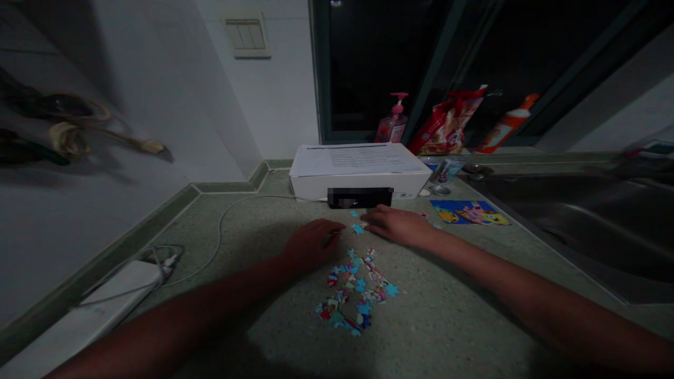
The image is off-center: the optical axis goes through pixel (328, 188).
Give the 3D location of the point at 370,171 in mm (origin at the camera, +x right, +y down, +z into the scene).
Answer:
(104, -57, 401)

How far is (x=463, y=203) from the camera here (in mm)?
451

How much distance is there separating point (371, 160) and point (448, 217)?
27.1 centimetres

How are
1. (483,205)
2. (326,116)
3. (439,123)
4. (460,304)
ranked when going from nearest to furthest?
(460,304) < (483,205) < (439,123) < (326,116)

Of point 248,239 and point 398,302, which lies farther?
point 248,239

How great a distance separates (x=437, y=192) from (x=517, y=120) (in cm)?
40.7

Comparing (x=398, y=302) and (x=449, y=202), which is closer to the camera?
(x=398, y=302)

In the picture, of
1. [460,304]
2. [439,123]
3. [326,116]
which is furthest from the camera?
[326,116]

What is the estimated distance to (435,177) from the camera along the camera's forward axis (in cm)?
53.5

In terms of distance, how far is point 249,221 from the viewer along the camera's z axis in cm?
42.1

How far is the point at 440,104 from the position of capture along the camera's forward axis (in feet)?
1.679

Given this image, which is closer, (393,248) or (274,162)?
(393,248)

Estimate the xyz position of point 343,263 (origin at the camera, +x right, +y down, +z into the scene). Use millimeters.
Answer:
(30, 193, 317)

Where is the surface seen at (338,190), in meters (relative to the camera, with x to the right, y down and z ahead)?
(0.027, 0.007, 0.438)

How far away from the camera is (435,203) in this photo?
0.453 meters

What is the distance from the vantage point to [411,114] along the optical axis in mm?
604

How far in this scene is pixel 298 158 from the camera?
462mm

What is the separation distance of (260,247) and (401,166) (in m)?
0.414

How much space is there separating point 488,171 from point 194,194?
0.962 metres

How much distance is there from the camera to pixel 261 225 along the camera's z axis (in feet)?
1.341

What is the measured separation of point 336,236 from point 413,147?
1.871 feet

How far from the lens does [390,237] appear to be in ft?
1.057

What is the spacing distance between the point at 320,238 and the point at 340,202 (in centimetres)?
16.7
